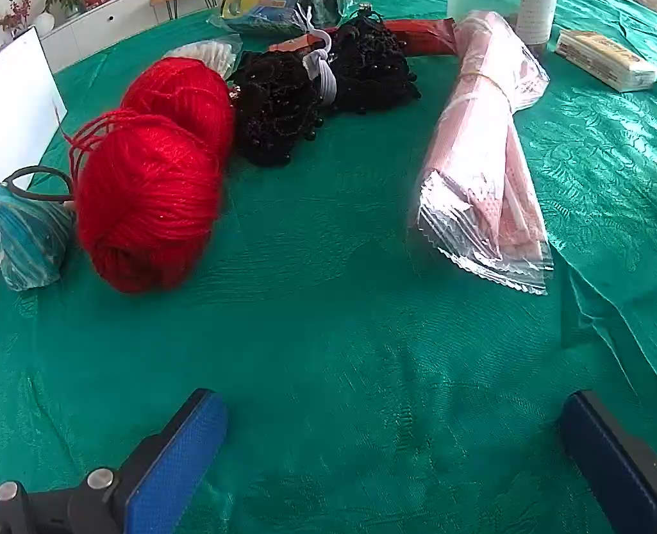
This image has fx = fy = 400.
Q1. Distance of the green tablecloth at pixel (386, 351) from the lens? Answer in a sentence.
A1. I'd estimate 12.2 cm.

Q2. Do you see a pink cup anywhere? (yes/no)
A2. No.

